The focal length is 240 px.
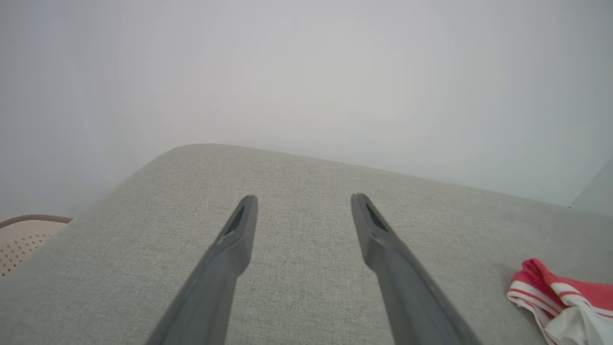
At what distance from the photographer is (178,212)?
26.4 centimetres

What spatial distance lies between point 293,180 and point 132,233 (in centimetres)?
19.4

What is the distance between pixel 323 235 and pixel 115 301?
0.19m

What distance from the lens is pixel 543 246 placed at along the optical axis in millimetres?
259

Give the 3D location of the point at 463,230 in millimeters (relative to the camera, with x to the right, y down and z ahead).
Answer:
(187, 79, 271)

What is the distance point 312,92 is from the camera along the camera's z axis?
468 mm

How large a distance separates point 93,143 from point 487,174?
3.042 ft

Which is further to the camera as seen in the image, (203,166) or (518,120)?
(518,120)

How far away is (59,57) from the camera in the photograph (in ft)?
1.48

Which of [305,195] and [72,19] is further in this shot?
[72,19]

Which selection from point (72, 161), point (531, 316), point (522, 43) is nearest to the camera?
point (531, 316)

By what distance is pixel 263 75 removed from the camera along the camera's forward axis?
0.46 m

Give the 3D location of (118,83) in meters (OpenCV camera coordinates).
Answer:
(-0.385, -0.167, 0.475)

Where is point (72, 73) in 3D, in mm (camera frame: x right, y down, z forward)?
(-483, -189, 465)

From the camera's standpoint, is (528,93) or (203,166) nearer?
(203,166)

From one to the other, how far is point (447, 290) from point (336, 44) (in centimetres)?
40.3

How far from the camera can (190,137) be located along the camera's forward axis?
528mm

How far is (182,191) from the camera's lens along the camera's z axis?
0.29 metres

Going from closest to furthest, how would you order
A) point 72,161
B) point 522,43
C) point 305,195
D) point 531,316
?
point 531,316 < point 305,195 < point 522,43 < point 72,161

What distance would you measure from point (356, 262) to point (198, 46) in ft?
1.49

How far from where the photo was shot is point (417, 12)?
15.44 inches

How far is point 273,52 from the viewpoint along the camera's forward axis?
438mm

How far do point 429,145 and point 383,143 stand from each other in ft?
0.33
